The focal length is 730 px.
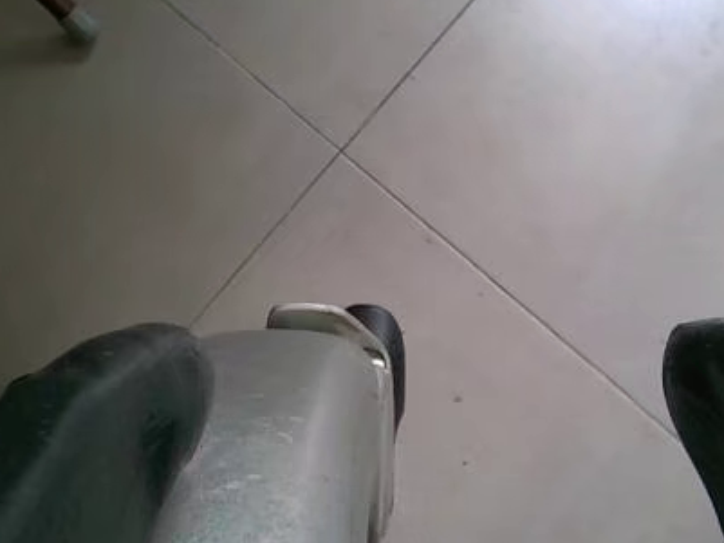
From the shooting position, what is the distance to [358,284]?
2.070ft

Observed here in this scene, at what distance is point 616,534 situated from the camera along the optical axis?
23.72 inches

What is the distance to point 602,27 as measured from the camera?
62.4cm

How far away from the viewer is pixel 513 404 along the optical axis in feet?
2.02

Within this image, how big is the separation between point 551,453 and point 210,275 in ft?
1.08

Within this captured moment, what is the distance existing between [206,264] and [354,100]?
0.19 meters

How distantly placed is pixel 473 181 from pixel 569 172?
0.08m

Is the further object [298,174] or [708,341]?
[298,174]

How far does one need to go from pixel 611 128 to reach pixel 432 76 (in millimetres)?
159

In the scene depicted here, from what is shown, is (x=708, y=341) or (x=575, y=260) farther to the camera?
(x=575, y=260)

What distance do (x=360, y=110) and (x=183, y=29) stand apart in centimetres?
17.2

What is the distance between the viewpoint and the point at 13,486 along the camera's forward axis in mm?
61

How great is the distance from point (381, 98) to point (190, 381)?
1.857ft

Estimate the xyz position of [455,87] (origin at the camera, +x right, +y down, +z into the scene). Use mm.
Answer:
(81, -158, 633)

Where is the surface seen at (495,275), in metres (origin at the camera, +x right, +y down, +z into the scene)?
(0.114, 0.003, 0.622)

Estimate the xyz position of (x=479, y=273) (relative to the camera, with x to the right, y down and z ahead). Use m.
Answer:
(0.100, 0.002, 0.623)

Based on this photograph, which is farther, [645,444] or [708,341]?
[645,444]

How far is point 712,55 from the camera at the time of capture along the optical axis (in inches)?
24.36

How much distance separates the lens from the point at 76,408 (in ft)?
0.23

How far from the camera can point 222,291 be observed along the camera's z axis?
2.112 feet

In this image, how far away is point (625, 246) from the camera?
0.61 metres
